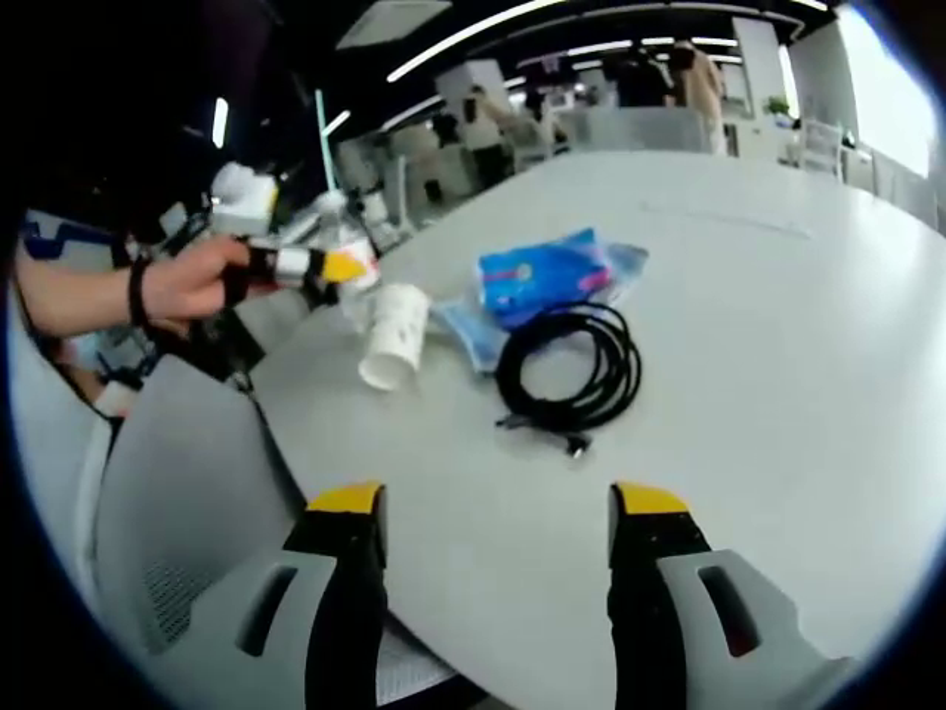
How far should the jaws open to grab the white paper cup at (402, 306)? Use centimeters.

around 4.6 centimeters

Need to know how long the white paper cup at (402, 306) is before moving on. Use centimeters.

around 10.0 centimeters

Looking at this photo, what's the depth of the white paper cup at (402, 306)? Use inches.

around 10.8 inches

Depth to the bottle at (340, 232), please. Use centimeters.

around 29.5 centimeters

